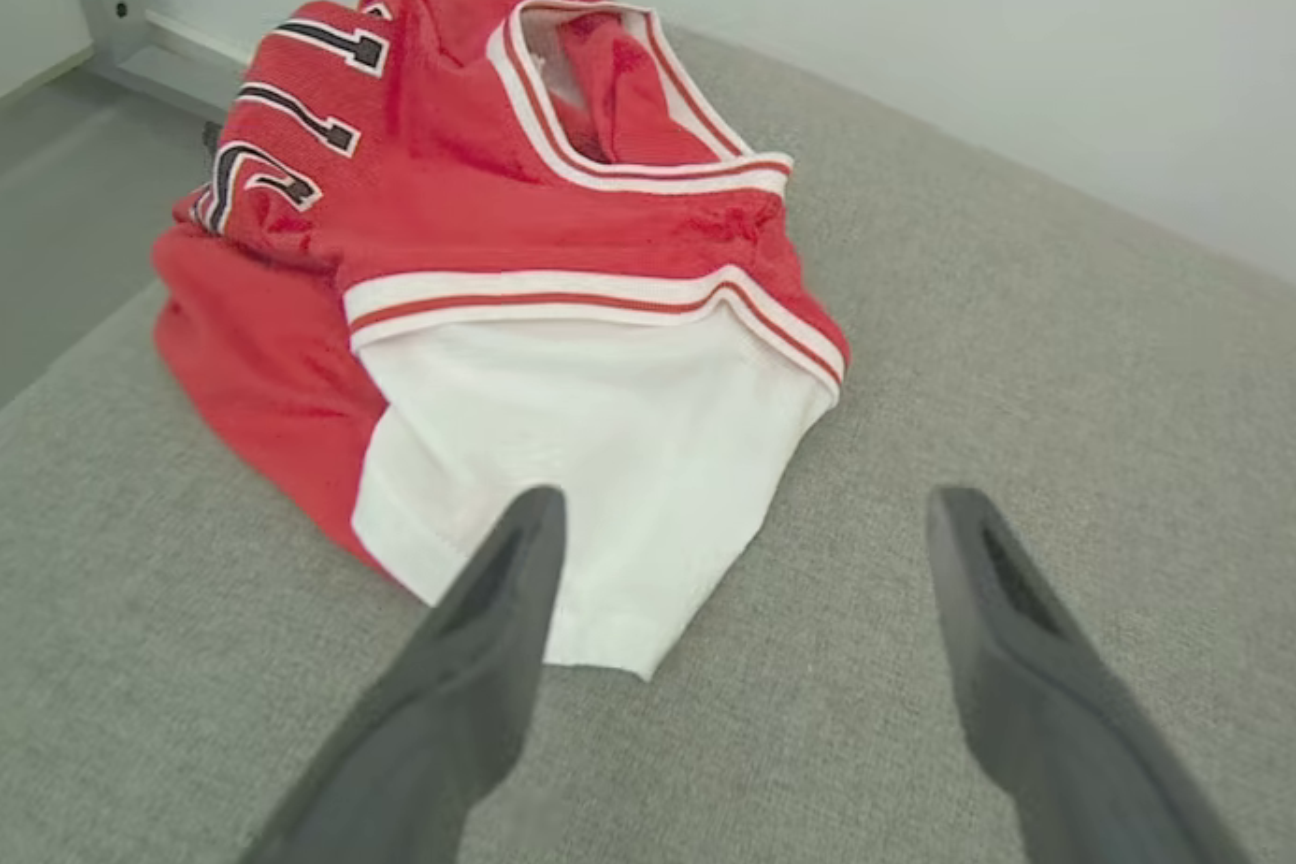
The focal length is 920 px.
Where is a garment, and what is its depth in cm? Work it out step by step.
Position in the image: (515, 238)
Opposite edges: (226, 117), (790, 460)
Size in the image = sqrt((790 - 226)**2 + (460 - 117)**2) = 660 px
True size ~ 20.6 cm
Distance = focal length * true size / size in the image = 920 * 20.6 / 660 = 28.7 cm
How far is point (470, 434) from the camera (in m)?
0.240
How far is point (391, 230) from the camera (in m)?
0.281
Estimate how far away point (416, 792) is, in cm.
7.0
